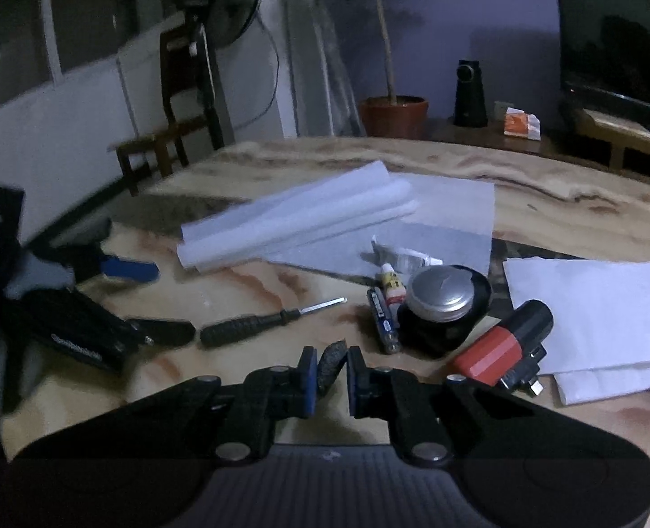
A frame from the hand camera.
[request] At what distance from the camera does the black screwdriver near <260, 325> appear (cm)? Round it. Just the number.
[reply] 22
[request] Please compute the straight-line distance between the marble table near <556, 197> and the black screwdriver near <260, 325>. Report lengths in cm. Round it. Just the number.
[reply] 35
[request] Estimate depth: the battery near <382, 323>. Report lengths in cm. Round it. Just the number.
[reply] 19
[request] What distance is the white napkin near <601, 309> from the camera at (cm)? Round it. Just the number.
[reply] 17
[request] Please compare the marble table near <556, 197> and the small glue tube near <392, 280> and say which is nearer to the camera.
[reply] small glue tube
